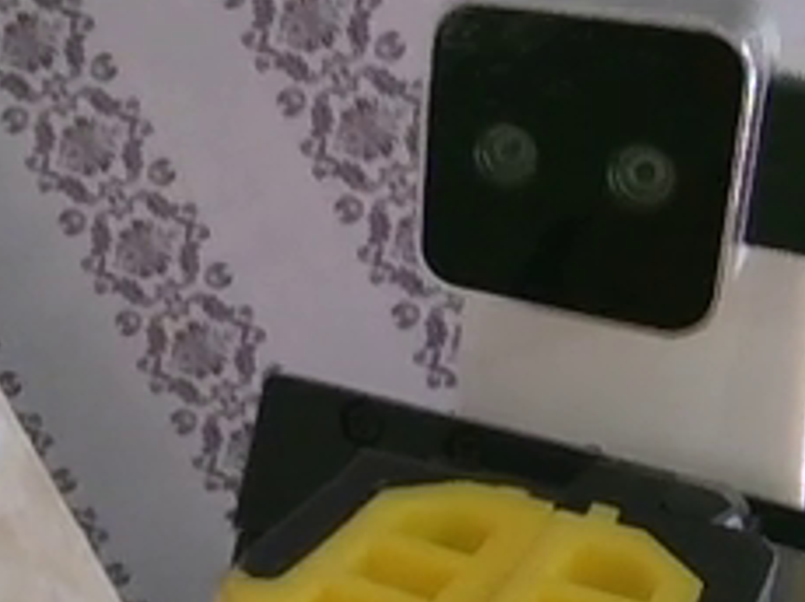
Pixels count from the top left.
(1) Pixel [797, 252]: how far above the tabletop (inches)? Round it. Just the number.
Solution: 14
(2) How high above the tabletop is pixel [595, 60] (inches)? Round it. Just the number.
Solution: 13
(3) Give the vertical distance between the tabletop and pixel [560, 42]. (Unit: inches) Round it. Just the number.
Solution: 13
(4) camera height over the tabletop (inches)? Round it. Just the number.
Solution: 13
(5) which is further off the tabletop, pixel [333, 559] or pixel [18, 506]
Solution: pixel [333, 559]
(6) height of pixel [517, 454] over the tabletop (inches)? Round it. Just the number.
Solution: 12
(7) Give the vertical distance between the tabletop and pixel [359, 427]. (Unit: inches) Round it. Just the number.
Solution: 11
